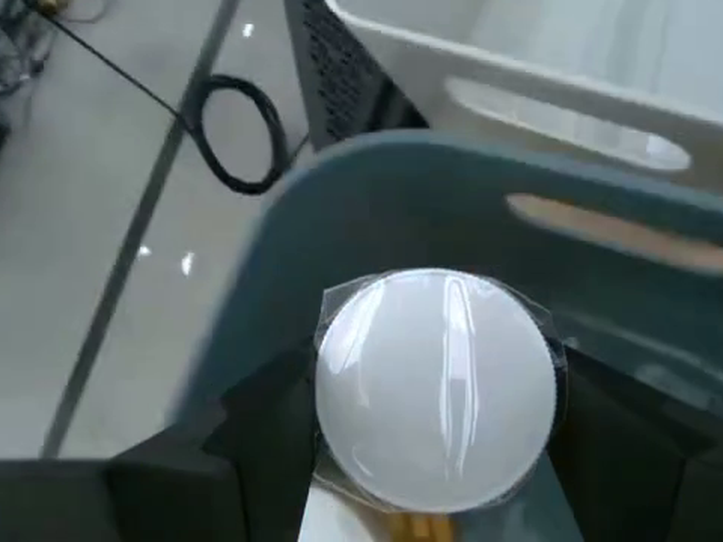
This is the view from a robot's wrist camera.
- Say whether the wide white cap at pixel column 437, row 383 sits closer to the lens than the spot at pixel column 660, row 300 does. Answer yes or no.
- yes
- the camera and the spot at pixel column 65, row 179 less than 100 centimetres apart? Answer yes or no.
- no
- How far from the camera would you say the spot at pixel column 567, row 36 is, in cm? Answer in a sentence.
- The spot at pixel column 567, row 36 sits 17.0 centimetres from the camera.
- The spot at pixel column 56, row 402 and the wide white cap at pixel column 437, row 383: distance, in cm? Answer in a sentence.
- The vector from the spot at pixel column 56, row 402 to the wide white cap at pixel column 437, row 383 has a length of 162.8 centimetres.
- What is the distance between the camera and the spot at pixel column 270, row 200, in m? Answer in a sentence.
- The depth of the spot at pixel column 270, row 200 is 0.108 metres.
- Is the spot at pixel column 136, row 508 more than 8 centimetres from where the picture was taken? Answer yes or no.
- no
